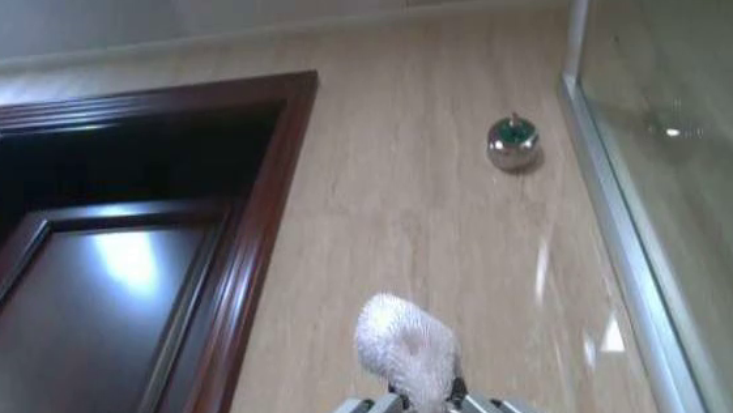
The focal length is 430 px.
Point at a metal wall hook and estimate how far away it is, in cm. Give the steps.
Position in the image: (512, 144)
Endpoints: (487, 154), (537, 133)
Apparent span = √((537 - 487)² + (154 - 133)²) = 54 px
Actual span ≈ 8.8 cm
Depth = focal length · actual span / apparent span = 430 · 8.8 / 54 = 70.1 cm
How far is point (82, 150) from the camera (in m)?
0.972
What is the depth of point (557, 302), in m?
0.561
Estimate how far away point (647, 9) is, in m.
0.573
